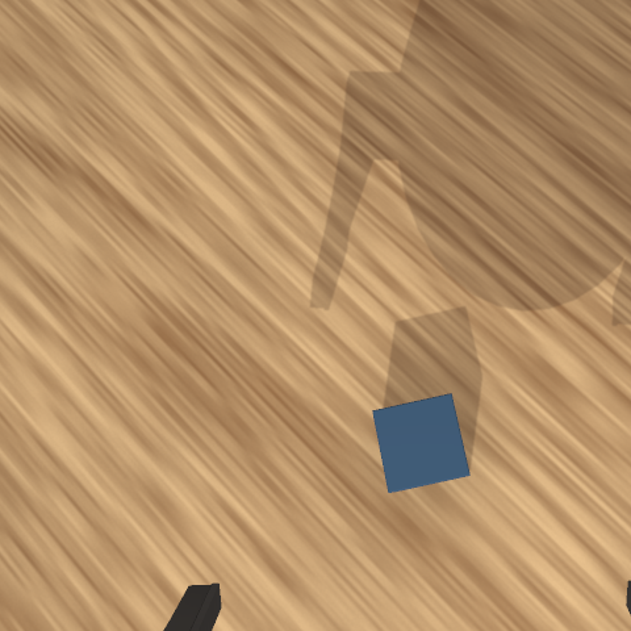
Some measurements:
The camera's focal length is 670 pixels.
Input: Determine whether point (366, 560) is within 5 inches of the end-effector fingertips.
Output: Yes
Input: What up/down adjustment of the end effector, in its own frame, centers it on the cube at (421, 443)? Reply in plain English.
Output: Go 0.5 inches up.
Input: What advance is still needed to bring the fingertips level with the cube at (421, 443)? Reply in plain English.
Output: It's 1.8 inches.
